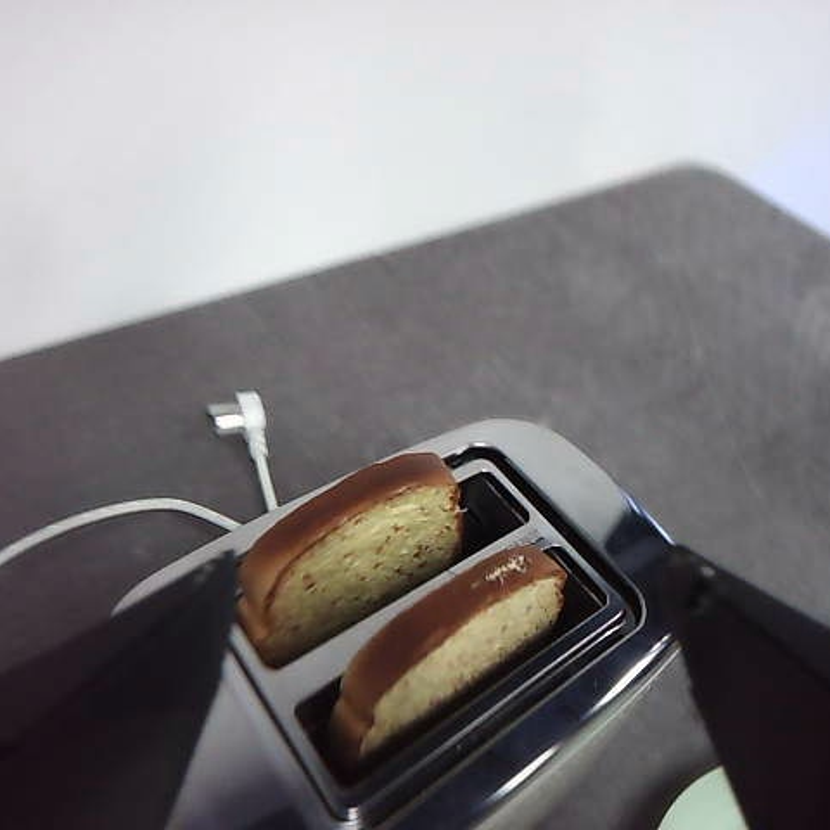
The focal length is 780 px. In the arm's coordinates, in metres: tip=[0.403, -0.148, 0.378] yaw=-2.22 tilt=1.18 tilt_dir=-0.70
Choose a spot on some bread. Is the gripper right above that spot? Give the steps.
Bread: pixel (358, 555)
Going straight down, the gripper lands: below the picture
Error right in the picture ≈ -0.020 m
Error up in the picture ≈ 0.122 m
Picture right, in the arm's axes = (cos(yaw), sin(yaw)) = (cos(-2.22), sin(-2.22)) = (-0.605, -0.797)
Picture up, in the arm's axes = (-sin(yaw), cos(yaw)) = (0.797, -0.605)
Move = error right * picture right + error up * picture up = -0.020 * (-0.605, -0.797) + 0.122 * (0.797, -0.605) = (0.109, -0.058) m
New position = tip + move = (0.403, -0.148) + (0.109, -0.058) = (0.512, -0.206) m
Length of the move = sqrt(0.109^2 + (-0.058)^2) = 0.123 m
Lined up (within 0.02 m)? 0.123 >= 0.02, so no
